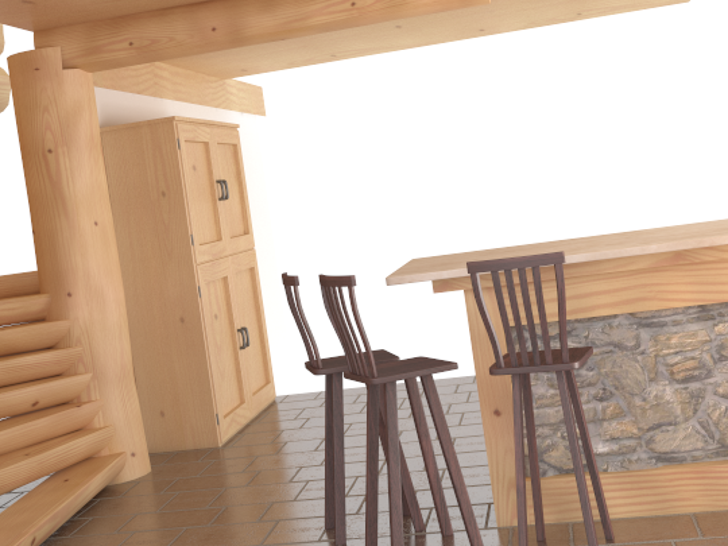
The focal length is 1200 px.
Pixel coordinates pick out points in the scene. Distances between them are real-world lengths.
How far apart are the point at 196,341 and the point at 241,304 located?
1250 millimetres

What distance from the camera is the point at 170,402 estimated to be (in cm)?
867

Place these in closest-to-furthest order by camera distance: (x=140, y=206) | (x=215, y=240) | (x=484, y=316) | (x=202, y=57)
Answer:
1. (x=484, y=316)
2. (x=140, y=206)
3. (x=215, y=240)
4. (x=202, y=57)

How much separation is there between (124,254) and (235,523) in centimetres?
280

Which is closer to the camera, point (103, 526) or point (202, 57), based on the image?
point (103, 526)

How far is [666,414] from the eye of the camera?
226 inches

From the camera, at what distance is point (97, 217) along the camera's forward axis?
7.91 meters

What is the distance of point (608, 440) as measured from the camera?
5.83m

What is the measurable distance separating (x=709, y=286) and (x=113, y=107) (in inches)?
197

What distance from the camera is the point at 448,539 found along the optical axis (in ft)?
18.8

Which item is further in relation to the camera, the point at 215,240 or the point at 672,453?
the point at 215,240

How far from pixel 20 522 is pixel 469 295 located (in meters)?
2.66

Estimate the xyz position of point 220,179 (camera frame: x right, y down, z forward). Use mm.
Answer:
(-1132, -732, 9333)

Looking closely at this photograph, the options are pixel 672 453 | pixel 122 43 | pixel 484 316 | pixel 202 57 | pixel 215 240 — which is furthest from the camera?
pixel 202 57

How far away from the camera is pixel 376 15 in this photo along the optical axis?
7463 mm

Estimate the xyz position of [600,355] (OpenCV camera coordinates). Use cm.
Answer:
(111, 38, 578)

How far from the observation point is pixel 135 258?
28.3 ft

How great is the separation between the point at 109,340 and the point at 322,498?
1997 mm

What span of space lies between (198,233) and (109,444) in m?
1.79

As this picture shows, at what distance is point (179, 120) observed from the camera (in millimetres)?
8584

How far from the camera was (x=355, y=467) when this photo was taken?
7.47 meters

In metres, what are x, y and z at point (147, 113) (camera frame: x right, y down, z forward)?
(-1.79, -1.32, 9.74)
